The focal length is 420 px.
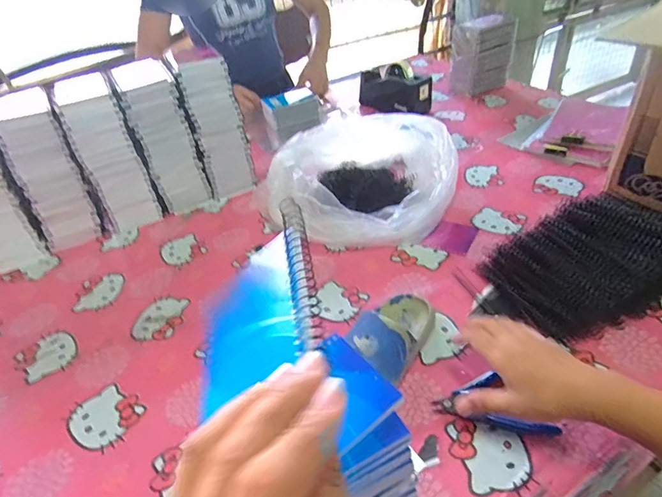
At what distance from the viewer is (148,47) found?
1203 mm

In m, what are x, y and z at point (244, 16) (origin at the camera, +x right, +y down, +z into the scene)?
(-0.255, -0.678, 1.247)

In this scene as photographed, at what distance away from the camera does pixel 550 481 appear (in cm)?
39.6

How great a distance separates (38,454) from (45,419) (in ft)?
0.14

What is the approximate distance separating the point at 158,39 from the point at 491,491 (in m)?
1.30

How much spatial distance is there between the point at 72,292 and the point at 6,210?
187 millimetres

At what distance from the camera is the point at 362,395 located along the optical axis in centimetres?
32.1

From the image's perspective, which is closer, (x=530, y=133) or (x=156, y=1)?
(x=530, y=133)

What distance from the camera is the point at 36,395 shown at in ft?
1.77

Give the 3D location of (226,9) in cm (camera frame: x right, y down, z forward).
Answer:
(-30.2, -69.0, 122.7)

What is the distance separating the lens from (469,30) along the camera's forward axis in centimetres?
110.7

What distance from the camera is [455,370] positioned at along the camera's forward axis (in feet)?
1.65

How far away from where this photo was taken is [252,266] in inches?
27.33

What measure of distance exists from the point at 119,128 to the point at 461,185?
626mm

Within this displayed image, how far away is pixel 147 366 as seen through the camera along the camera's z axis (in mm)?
556

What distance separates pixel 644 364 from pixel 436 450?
0.869 ft

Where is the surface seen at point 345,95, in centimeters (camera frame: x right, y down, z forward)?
(4.5, -48.7, 135.6)

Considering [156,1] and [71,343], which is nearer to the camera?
[71,343]

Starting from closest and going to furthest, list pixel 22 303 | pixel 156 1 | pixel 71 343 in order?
pixel 71 343, pixel 22 303, pixel 156 1

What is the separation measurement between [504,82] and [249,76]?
767 mm

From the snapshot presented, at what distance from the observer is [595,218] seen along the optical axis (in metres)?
0.58

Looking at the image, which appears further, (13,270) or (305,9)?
(305,9)

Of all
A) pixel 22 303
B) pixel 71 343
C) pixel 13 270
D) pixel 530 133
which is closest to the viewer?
pixel 71 343
